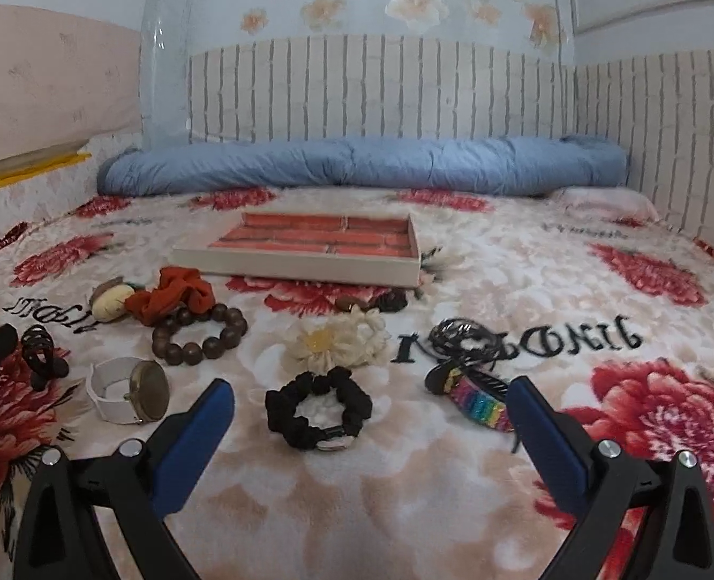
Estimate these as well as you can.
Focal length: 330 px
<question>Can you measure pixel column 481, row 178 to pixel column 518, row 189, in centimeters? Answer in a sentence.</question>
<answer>Pixel column 481, row 178 and pixel column 518, row 189 sit about 13.4 cm from each other.</answer>
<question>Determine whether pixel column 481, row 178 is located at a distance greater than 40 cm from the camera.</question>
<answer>Yes</answer>
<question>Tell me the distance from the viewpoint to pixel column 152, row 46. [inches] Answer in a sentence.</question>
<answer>Along the camera's viewing axis, pixel column 152, row 46 is 40.4 in out.</answer>
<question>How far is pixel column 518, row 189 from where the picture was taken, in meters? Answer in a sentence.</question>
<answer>From the viewpoint of this photo, pixel column 518, row 189 is 0.923 m away.</answer>
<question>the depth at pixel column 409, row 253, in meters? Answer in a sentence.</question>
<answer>The range from the camera to pixel column 409, row 253 is 0.486 m.</answer>
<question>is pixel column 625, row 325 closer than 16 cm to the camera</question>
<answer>No</answer>
